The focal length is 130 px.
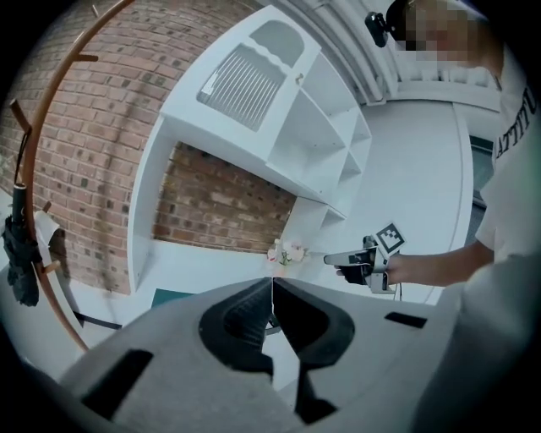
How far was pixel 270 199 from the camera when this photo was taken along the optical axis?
30.91 inches

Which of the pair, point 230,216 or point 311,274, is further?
point 311,274

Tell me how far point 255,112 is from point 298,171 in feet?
1.626

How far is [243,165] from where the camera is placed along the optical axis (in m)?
0.486

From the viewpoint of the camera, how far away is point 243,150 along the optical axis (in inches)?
11.95

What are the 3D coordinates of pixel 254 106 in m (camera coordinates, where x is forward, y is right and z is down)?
(0.279, -0.043, -0.294)

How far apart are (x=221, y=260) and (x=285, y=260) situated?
0.332 m

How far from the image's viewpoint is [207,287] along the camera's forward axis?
0.456 metres

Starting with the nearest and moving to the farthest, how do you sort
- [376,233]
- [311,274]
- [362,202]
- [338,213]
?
[376,233]
[338,213]
[311,274]
[362,202]

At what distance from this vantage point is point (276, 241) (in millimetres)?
691

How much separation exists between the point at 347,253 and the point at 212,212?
0.603 m

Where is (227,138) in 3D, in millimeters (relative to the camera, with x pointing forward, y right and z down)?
(271, -101, -189)

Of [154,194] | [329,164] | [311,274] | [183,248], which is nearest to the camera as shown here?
[154,194]

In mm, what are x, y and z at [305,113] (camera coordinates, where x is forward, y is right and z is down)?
(449, 151, -440)

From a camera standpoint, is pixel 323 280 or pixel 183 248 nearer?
pixel 183 248

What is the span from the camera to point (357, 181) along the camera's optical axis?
2.436ft

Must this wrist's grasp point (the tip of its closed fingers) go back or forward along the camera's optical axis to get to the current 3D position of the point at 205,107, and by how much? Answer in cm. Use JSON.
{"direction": "forward", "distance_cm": 11.1}

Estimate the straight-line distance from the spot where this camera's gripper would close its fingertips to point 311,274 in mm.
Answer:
883

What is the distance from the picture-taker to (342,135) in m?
0.582

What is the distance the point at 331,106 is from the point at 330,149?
12.91 inches

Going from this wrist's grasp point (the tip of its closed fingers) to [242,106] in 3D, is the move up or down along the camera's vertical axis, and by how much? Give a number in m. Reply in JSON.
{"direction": "up", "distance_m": 0.338}

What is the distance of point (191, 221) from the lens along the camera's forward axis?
577 mm

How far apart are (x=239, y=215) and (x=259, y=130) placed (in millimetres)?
484

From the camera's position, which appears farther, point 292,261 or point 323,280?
point 323,280

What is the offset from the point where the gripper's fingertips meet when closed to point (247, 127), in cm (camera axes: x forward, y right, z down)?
(18.0, -6.7, -28.6)

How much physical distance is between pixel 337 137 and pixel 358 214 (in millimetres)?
763

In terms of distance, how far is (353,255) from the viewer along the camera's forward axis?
25.8 centimetres
